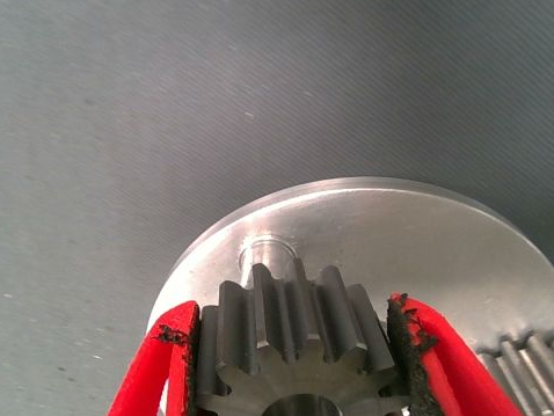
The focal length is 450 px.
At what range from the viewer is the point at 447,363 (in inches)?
2.97

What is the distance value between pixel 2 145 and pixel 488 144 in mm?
129

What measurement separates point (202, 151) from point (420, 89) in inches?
2.28

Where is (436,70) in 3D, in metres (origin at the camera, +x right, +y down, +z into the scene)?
(0.039, -0.034, 0.110)

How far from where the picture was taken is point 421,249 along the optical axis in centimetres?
12.7

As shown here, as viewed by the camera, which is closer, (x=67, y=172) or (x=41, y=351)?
(x=67, y=172)

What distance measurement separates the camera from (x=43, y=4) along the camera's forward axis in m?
0.101

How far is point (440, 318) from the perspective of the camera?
0.081 meters

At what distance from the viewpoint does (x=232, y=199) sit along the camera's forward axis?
0.404 feet

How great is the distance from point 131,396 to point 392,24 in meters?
0.096

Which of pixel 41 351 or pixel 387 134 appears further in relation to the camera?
pixel 41 351

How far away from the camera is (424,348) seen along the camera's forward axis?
0.078 m

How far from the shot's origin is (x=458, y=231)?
0.127 m

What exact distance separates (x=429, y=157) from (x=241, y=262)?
2.30 inches

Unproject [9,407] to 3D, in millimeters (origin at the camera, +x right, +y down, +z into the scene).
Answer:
(-97, 72, 158)

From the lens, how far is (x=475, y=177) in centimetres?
12.2
